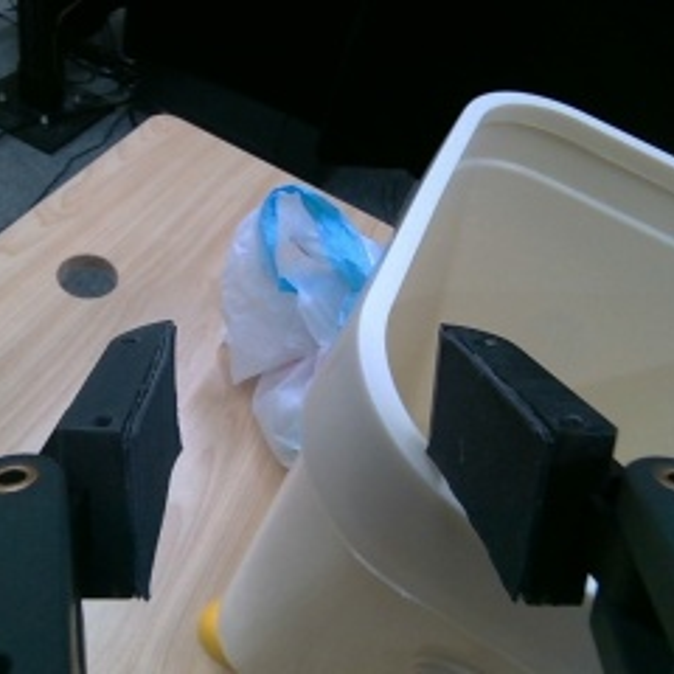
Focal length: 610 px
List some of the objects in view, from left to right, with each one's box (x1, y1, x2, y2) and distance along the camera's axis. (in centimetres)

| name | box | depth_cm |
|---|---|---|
| yellow object | [199, 601, 233, 671] | 35.5 |
| white plastic bag | [222, 185, 382, 466] | 39.9 |

